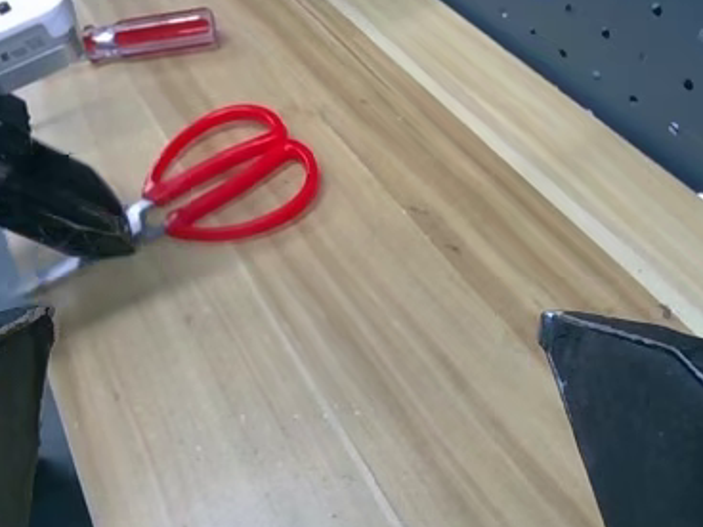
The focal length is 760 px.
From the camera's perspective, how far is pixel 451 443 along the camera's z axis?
28.5 centimetres

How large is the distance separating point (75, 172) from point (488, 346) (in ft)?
0.627

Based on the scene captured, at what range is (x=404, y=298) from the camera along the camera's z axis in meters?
0.328

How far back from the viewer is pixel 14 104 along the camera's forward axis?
0.300 metres

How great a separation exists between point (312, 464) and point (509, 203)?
0.512 ft

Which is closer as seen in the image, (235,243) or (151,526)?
(151,526)

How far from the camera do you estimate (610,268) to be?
1.096 ft

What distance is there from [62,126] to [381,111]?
0.183 m

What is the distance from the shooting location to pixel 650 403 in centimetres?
8.6

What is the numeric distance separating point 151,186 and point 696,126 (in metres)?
0.250

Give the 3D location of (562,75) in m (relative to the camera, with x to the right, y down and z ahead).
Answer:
(0.108, -0.098, 0.406)

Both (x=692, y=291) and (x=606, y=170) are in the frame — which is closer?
(x=692, y=291)

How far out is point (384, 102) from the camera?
0.413 metres

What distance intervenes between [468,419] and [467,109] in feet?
0.592

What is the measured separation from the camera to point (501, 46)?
0.440 metres

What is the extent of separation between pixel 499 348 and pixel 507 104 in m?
0.152

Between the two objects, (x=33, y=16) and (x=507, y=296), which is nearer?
(x=33, y=16)

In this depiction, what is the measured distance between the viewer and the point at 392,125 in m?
0.401

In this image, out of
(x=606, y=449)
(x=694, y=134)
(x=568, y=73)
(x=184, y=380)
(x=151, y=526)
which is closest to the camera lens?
(x=606, y=449)

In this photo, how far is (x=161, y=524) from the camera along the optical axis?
0.266m

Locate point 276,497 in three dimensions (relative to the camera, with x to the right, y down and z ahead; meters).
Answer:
(-0.027, 0.084, 0.272)

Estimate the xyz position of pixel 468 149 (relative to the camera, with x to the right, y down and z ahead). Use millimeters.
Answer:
(57, -57, 386)

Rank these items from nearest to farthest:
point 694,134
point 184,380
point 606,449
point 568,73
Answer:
point 606,449 → point 184,380 → point 694,134 → point 568,73
